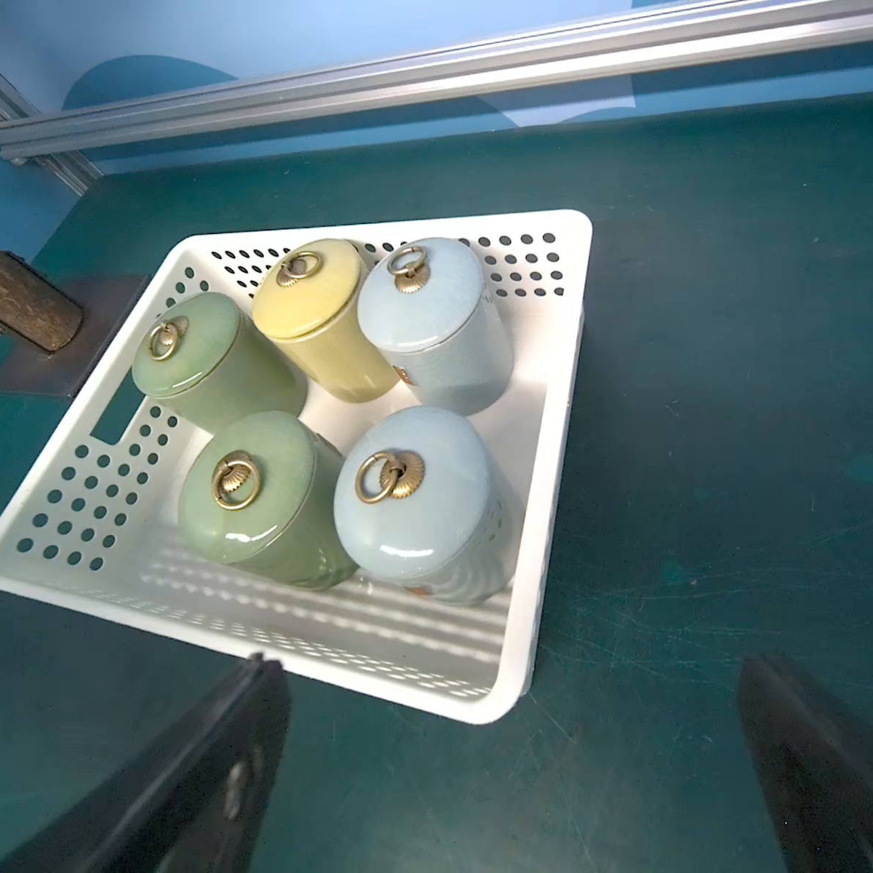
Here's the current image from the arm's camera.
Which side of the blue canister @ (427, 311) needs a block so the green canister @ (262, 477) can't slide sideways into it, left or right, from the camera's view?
left

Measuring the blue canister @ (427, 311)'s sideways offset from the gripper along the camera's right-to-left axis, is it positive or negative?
positive

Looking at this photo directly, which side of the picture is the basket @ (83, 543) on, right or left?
left

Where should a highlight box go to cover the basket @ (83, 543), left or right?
left

